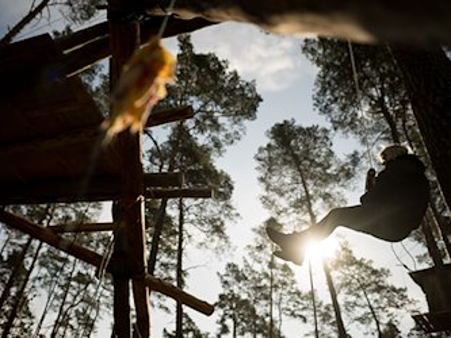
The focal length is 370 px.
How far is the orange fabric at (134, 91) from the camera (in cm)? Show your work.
Endpoints: (167, 48), (102, 142)
Real size ≈ 20.8 cm
Size in the image = √((167 − 102)² + (142 − 48)²) = 114 px
Depth = focal length × real size ÷ size in the image = 370 × 20.8 ÷ 114 = 67.5 cm
